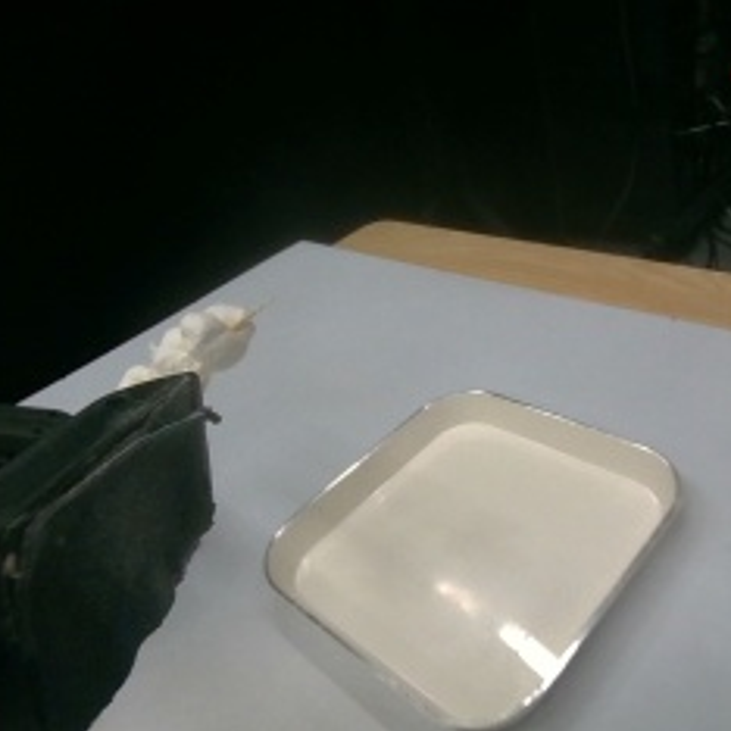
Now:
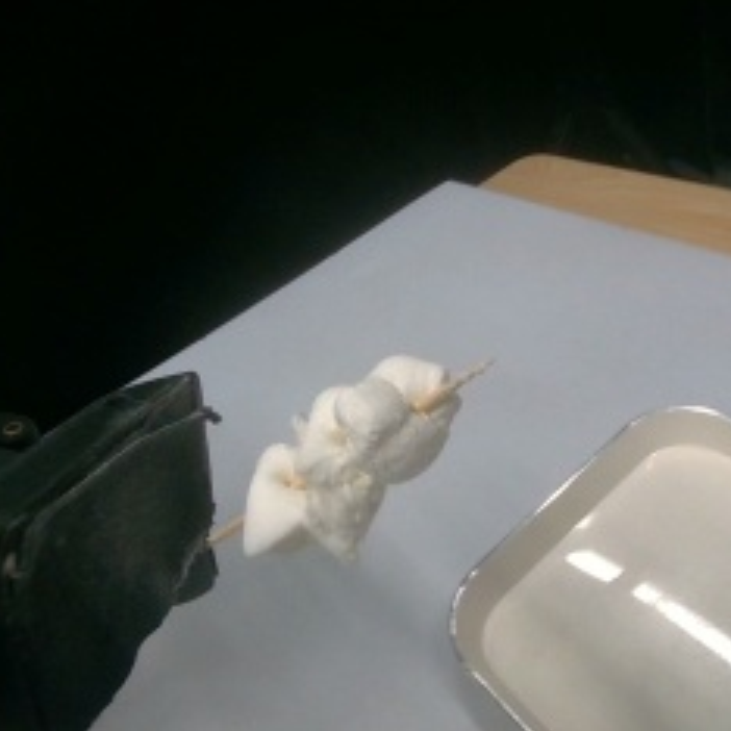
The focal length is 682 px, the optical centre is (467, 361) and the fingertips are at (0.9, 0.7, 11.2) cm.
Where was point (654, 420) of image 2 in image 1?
[444, 403]
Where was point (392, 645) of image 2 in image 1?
[220, 573]
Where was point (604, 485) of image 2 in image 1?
[403, 456]
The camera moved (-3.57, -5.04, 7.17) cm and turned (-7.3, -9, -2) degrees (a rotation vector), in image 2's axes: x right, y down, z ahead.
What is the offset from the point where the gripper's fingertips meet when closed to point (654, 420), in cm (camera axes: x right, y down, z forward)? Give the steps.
In image 1: (444, 403)
Lens distortion: small
With the camera's turn undone = (444, 403) rotated by (7.3, 9, 2) degrees = (552, 317)
Shift in y = 317 - 420 = -103 px
Pixels from centre = 317 - 361 = -44 px
Depth = (focal length × move down - pixels from centre × move ahead) / shift = (682 × (-5.04) - (-44) × 7.17) / (-103) = (-3437.28 - (-315.48)) / (-103) = -3121.8 / (-103) = 30.3 cm
Right of the camera = (x - centre x) × depth / focal length = (654 - 467) × 30.3 / 682 = 8.3 cm
Down from the camera = (y - centre y) × depth / focal length = (420 - 361) × 30.3 / 682 = 2.6 cm
Offset = (right, down, depth) - fingertips = (8.3, 2.6, 30.3) - (0.9, 0.7, 11.2) = (7.4, 1.9, 19.1) cm
Would closing now pinch that exact spot? no
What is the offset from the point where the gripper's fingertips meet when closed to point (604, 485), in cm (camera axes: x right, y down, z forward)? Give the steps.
In image 1: (403, 456)
Lens distortion: small
With the camera's turn undone = (403, 456) rotated by (7.3, 9, 2) degrees = (509, 368)
Shift in y = 368 - 485 = -117 px
Pixels from centre = 368 - 361 = 7 px
Depth = (focal length × move down - pixels from centre × move ahead) / shift = (682 × (-5.04) - 7 × 7.17) / (-117) = (-3437.28 - 50.19) / (-117) = -3487.47 / (-117) = 29.8 cm
Right of the camera = (x - centre x) × depth / focal length = (604 - 467) × 29.8 / 682 = 6.0 cm
Down from the camera = (y - centre y) × depth / focal length = (485 - 361) × 29.8 / 682 = 5.4 cm
Offset = (right, down, depth) - fingertips = (6.0, 5.4, 29.8) - (0.9, 0.7, 11.2) = (5.1, 4.7, 18.6) cm
Would closing now pinch that exact spot? no
